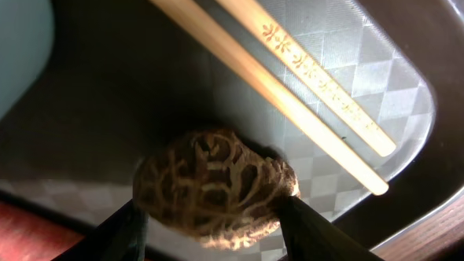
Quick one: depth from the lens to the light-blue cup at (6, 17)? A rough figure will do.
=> 0.07m
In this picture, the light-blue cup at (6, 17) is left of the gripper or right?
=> Left
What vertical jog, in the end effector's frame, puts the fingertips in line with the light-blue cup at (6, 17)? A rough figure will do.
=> Up: 0.07m
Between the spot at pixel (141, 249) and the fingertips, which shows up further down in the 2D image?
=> The spot at pixel (141, 249)
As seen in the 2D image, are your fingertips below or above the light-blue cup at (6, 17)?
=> Below
